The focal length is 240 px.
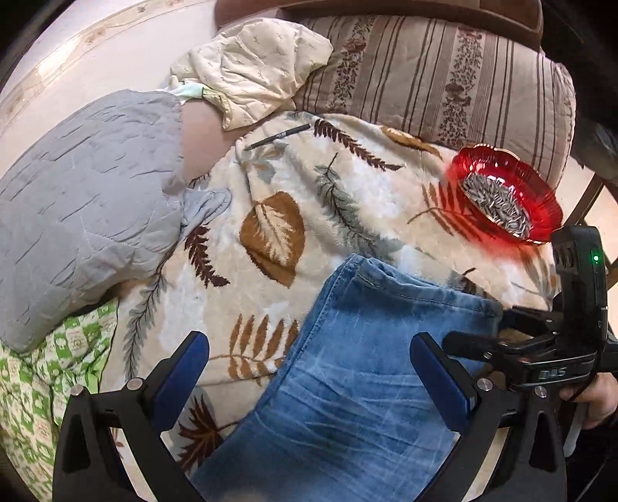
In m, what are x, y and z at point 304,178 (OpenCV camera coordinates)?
(-0.005, -0.140, 0.365)

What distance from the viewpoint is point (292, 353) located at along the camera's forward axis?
0.710 ft

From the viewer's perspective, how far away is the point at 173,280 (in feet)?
1.02

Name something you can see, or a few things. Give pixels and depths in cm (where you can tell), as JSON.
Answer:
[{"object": "cream cushion", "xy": [251, 65], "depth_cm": 41.5}, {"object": "grey quilted pillow", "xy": [85, 204]}, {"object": "striped cushion", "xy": [443, 73]}, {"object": "pen", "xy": [278, 136], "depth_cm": 46.1}, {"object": "leaf-patterned blanket", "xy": [309, 201], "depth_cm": 34.0}, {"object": "green patterned cloth", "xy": [42, 386]}]

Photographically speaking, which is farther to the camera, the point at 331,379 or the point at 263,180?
the point at 263,180

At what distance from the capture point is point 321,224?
0.30m

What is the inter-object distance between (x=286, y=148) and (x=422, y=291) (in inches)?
14.22

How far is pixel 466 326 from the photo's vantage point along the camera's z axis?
0.602 ft

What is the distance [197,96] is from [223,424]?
618 mm

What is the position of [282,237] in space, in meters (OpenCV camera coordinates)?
(-0.033, -0.037, 0.313)

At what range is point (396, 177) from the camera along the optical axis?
0.34 m

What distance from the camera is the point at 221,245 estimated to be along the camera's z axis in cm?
32.9

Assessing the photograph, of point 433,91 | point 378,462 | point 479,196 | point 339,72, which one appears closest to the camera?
point 378,462

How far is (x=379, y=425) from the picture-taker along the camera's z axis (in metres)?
0.16

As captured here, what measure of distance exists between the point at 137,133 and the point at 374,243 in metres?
0.41

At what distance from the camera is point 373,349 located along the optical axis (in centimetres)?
19.9

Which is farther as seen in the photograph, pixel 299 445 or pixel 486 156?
pixel 486 156

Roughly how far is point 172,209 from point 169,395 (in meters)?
0.32
